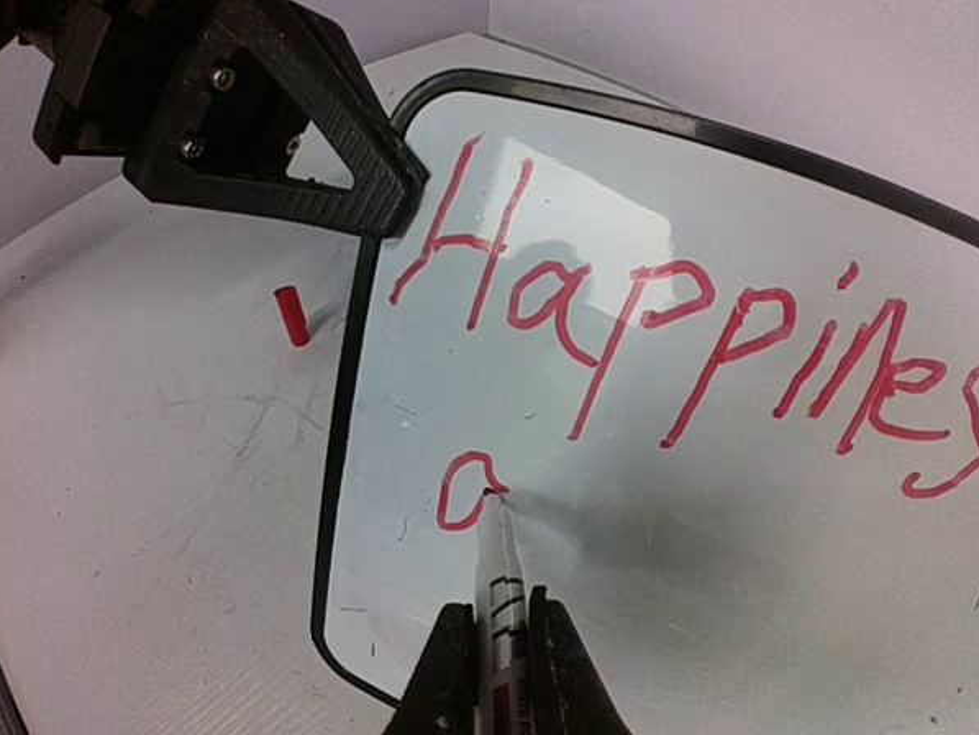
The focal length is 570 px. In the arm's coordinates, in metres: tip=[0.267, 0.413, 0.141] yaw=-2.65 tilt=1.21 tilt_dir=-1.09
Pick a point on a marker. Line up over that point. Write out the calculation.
Marker: at (499, 579)
Going straight down, the gripper lands at: (495, 705)
Offset right in the image ≈ -0.002 m
Offset up in the image ≈ 0.008 m
Image right, in the arm's axes = (cos(yaw), sin(yaw)) = (cos(-2.65), sin(-2.65)) = (-0.882, -0.472)
Image up, in the arm's axes = (-sin(yaw), cos(yaw)) = (0.472, -0.882)
Move = offset right × image right + offset up × image up = -0.002 × (-0.882, -0.472) + 0.008 × (0.472, -0.882) = (0.006, -0.006) m
Target = tip + move = (0.267, 0.413) + (0.006, -0.006) = (0.273, 0.407) m
Length of the move = √(0.006² + (-0.006)²) = 0.008 m
Already lined up (within 0.02 m)? 0.008 < 0.02, so yes
